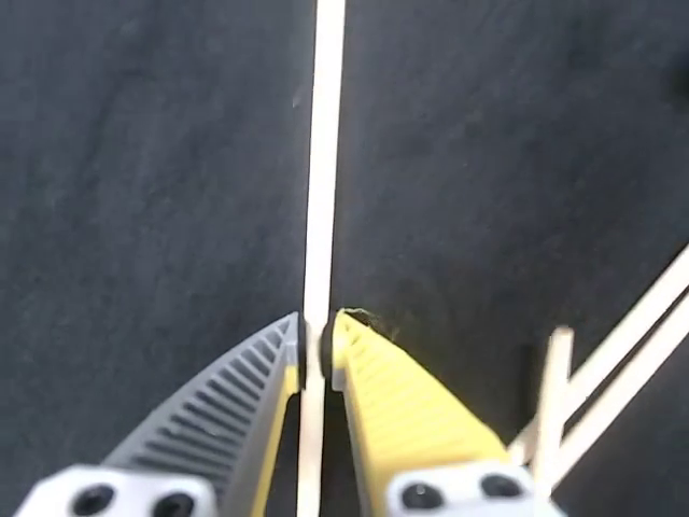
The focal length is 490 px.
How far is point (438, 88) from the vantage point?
0.134m

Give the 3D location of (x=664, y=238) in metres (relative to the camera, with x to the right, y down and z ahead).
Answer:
(0.096, -0.004, 0.142)

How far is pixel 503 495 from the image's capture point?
7.6 centimetres

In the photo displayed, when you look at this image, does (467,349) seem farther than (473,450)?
Yes

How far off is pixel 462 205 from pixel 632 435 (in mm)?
83

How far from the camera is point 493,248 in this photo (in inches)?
5.61

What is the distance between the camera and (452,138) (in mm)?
137

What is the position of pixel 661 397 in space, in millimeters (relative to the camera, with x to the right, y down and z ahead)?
(93, 41, 139)

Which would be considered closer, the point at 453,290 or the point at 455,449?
the point at 455,449

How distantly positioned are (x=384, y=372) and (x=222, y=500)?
0.045 metres

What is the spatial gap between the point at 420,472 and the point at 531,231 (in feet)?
0.285

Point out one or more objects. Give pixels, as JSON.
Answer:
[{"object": "black table", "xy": [129, 161]}, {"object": "single wooden chopstick", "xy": [323, 161]}]

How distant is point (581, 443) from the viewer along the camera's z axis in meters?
0.142

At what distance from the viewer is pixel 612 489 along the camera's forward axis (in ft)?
0.483

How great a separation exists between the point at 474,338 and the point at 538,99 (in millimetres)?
71

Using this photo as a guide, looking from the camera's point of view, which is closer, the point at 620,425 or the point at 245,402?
the point at 245,402

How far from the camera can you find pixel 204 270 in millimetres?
152

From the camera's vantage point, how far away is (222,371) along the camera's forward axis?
106mm
